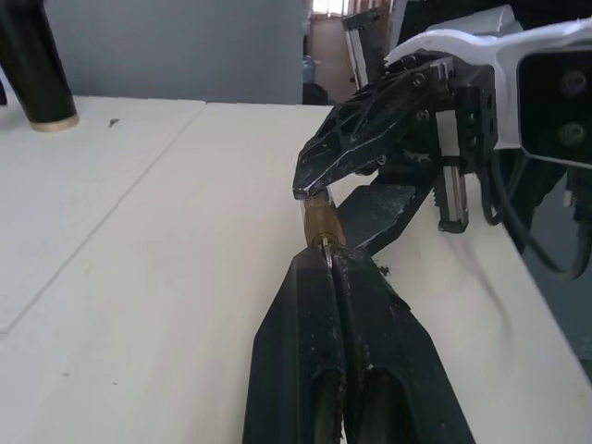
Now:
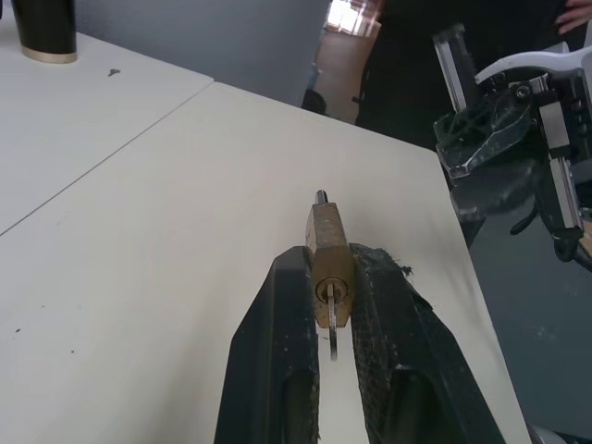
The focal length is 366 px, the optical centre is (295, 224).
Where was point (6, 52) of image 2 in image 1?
[18, 132]
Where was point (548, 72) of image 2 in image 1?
moved
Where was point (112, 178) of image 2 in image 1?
[128, 225]
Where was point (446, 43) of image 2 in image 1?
moved
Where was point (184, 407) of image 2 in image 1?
[228, 428]
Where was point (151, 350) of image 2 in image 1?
[189, 379]
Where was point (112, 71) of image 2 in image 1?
[111, 122]
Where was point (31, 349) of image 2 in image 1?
[84, 401]
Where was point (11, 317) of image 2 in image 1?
[62, 376]
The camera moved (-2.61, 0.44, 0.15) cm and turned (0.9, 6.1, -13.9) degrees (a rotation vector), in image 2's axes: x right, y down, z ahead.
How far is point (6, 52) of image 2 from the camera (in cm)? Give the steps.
Match in image 1: (18, 132)
Lens distortion: too large to triangulate
Estimated depth: about 47.6 cm
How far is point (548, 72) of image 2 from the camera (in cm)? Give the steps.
Match in image 1: it moved, so can't triangulate
Estimated depth: about 15.5 cm
